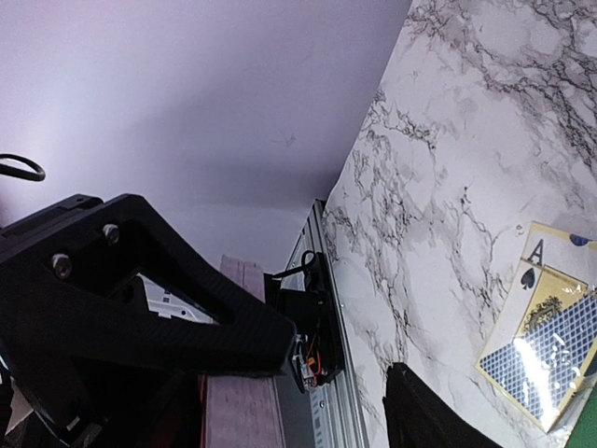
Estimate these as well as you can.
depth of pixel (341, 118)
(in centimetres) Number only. 48.6
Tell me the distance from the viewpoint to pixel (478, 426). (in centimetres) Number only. 15.2
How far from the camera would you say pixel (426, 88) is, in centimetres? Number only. 29.3
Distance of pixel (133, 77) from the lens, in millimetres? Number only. 410
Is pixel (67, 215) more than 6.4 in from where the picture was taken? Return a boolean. False
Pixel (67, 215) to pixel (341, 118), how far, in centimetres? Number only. 45.3
